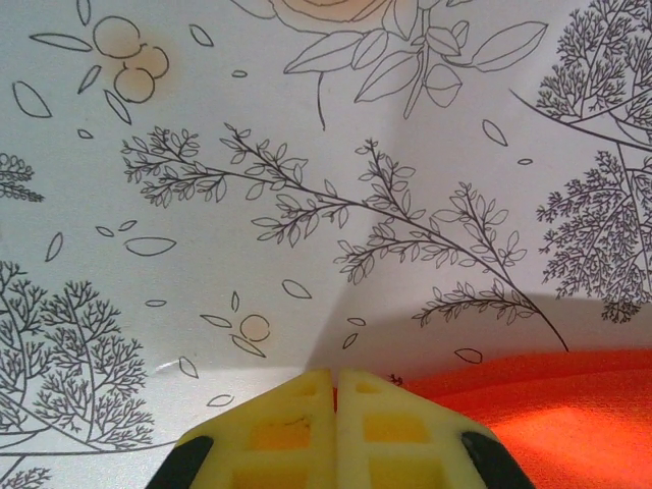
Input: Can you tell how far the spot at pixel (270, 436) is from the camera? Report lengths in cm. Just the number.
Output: 7.3
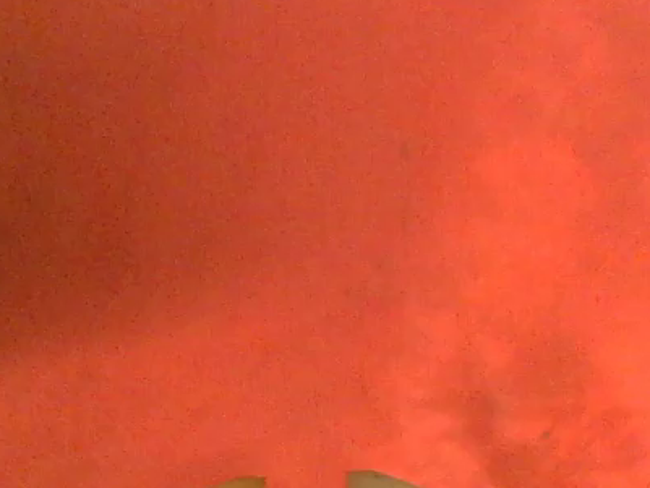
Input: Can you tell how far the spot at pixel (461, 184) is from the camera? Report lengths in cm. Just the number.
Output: 18.1
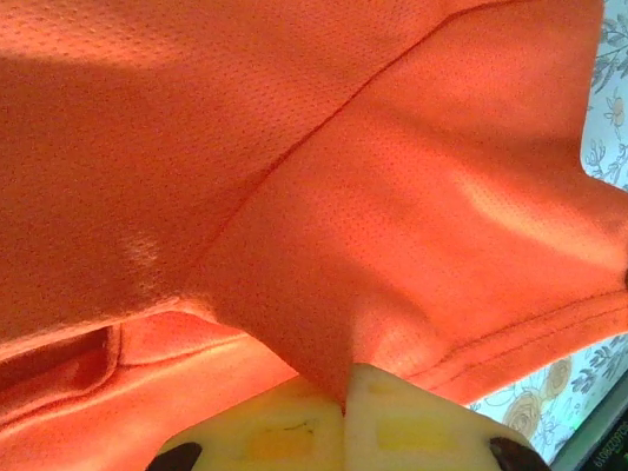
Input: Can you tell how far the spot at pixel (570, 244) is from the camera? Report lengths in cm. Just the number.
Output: 14.4
